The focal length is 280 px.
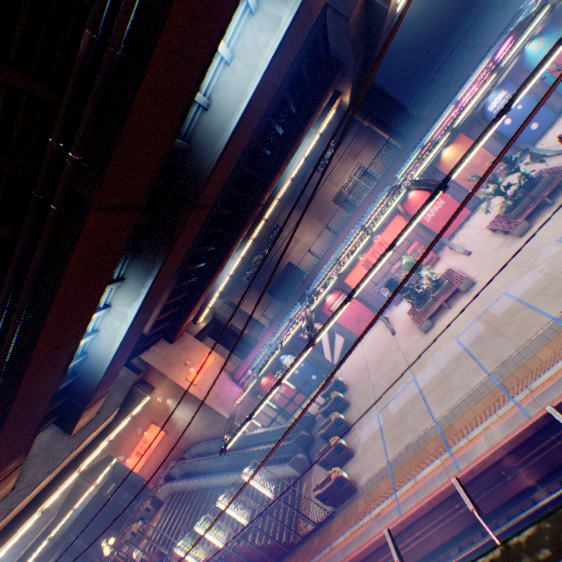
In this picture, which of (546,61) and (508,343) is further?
(508,343)

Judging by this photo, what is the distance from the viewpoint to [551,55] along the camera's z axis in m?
7.48

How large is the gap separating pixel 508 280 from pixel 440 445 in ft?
27.3

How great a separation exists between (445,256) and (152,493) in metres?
31.6

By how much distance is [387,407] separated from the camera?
1559 cm

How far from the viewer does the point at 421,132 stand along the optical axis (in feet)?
66.2

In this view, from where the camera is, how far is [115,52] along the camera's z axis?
5.63 m

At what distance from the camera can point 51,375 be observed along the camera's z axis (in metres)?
10.4

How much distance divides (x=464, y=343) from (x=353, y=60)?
59.7ft

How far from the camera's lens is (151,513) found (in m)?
22.8

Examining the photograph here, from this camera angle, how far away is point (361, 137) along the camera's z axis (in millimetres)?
39406

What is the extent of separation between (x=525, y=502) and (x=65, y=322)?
51.0 ft

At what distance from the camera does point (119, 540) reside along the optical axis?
95.8 ft

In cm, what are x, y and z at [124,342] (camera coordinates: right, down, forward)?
(-848, 335, 1520)

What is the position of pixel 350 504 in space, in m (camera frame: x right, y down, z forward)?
(3.35, 10.72, 13.48)

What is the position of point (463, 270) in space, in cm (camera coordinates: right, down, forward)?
(1132, -68, 1745)

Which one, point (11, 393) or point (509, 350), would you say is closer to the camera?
point (11, 393)

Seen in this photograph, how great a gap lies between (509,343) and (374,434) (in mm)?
8065

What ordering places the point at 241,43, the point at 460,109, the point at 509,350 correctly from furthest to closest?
1. the point at 460,109
2. the point at 509,350
3. the point at 241,43

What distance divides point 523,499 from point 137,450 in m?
29.8

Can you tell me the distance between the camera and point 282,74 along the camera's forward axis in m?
11.8

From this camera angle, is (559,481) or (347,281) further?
(347,281)

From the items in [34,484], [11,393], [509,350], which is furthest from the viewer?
[34,484]
